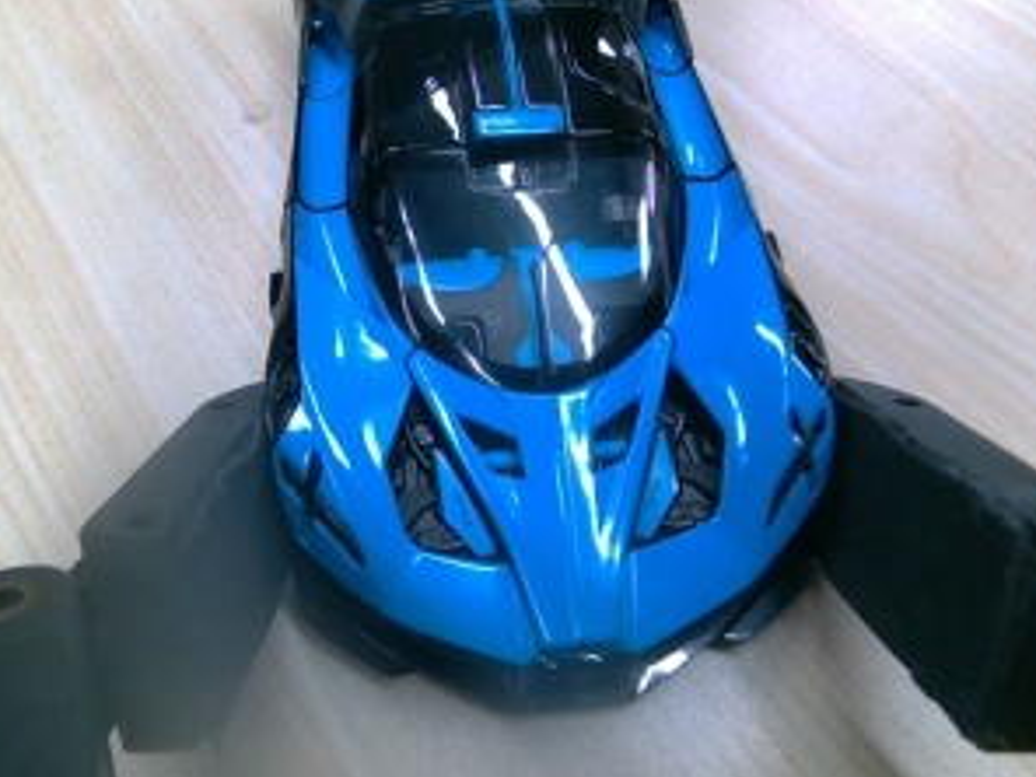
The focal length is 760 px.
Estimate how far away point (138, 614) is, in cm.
6.3
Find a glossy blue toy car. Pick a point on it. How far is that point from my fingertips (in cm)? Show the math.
Where the fingertips would meet: pixel (545, 428), depth ≈ 11.2 cm
Glossy blue toy car: pixel (551, 404), depth ≈ 8.8 cm
Ahead = object depth − fingertip depth = 8.8 − 11.2 = -2.4 cm
Right of the fingertips ≈ -0.1 cm
Down from the fingertips ≈ -0.4 cm
Total distance = √(ahead² + right² + down²) = √((-2.4)² + (-0.1)² + (-0.4)²) = 2.4 cm
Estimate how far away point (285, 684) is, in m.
0.095
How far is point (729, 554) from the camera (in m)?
0.084
